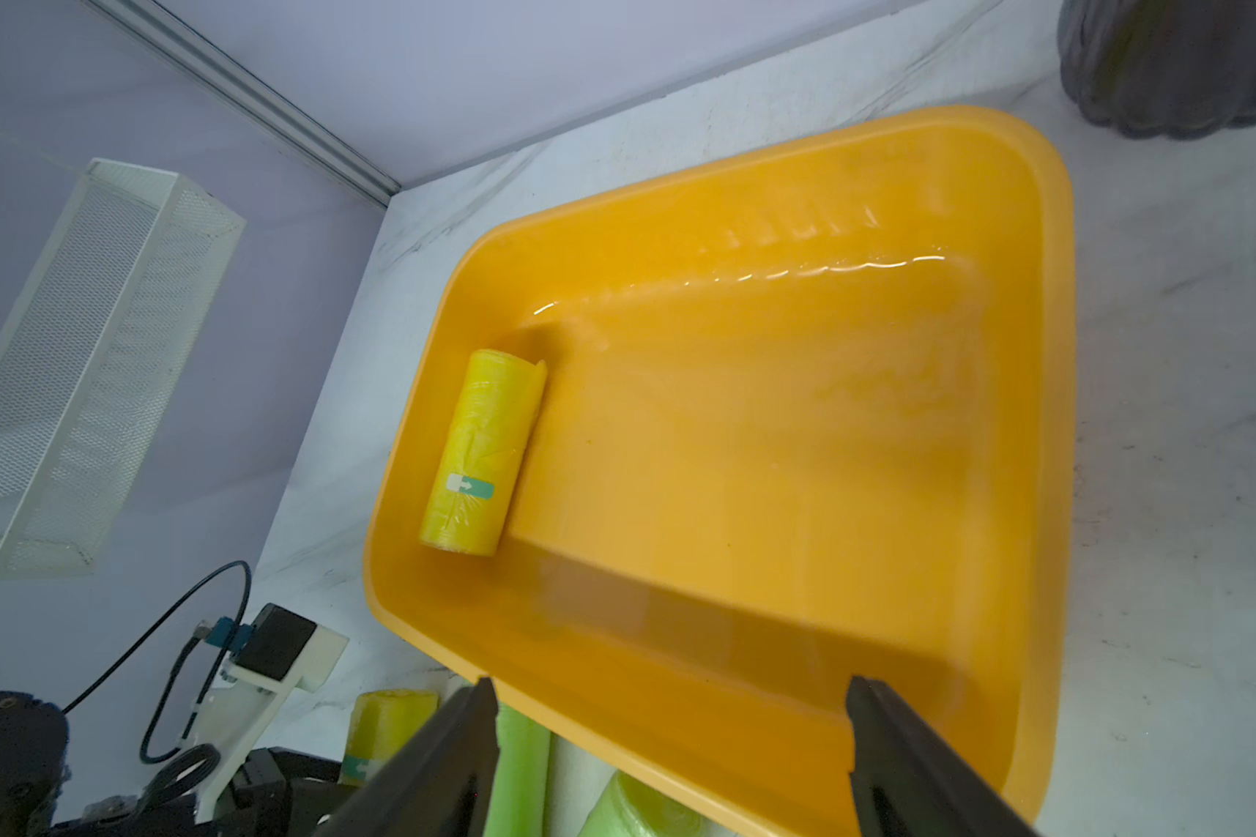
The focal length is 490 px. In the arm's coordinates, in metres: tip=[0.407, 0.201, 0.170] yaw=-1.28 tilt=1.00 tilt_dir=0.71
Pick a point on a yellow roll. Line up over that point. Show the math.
Yellow roll: at (495, 413)
Where the gripper would land: (854, 685)
Gap right in the image ~ -0.203 m
Gap up in the image ~ 0.152 m
Image right, in the arm's axes = (cos(yaw), sin(yaw)) = (cos(-1.28), sin(-1.28)) = (0.287, -0.958)
Image up, in the arm's axes = (-sin(yaw), cos(yaw)) = (0.958, 0.287)
Move = gap right * image right + gap up * image up = -0.203 * (0.287, -0.958) + 0.152 * (0.958, 0.287) = (0.087, 0.238) m
Goal = tip + move = (0.407, 0.201) + (0.087, 0.238) = (0.494, 0.439) m
Length of the move = sqrt(0.087**2 + 0.238**2) = 0.253 m
Lined up to begin with (within 0.02 m)? 0.253 >= 0.02, so no
